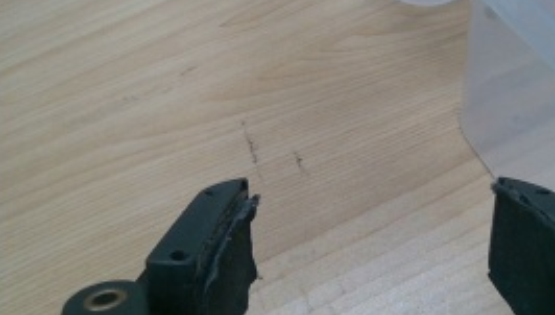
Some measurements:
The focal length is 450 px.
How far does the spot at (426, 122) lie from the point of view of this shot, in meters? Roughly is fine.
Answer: That's 0.23 meters.
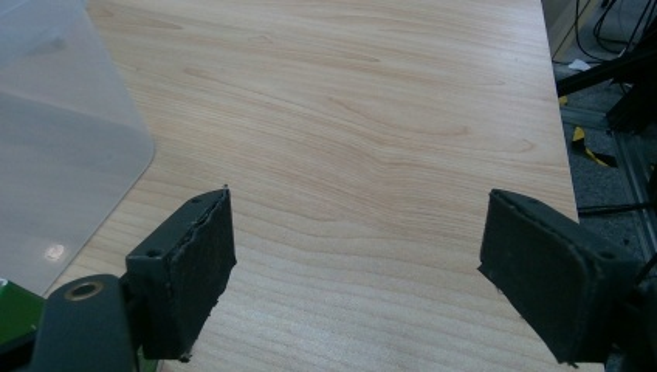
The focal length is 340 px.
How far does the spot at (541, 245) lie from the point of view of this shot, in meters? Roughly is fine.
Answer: That's 0.07 meters.
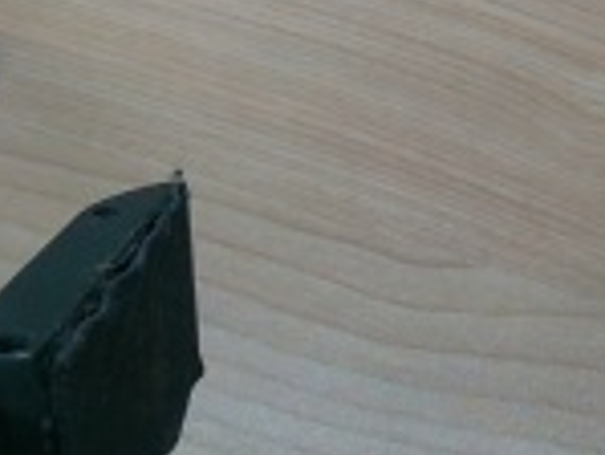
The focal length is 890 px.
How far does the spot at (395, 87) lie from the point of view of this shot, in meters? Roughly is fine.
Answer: That's 0.21 meters.
